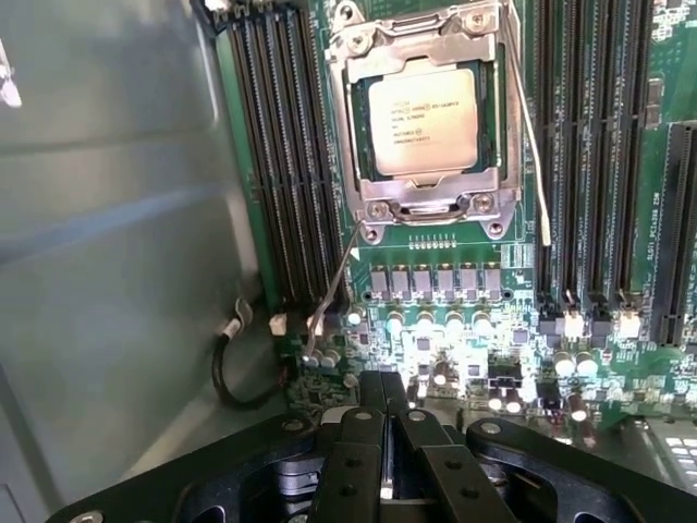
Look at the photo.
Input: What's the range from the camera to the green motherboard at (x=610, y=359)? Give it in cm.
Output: around 19.6 centimetres
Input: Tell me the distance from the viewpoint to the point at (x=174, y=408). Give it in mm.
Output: around 174 millimetres
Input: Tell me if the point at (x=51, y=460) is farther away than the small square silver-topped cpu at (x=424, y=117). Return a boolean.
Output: false
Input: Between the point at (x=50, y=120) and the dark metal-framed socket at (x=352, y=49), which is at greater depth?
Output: the dark metal-framed socket at (x=352, y=49)
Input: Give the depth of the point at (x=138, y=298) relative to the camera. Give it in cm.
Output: around 15.6 centimetres
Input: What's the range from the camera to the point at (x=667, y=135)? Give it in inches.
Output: around 6.4 inches
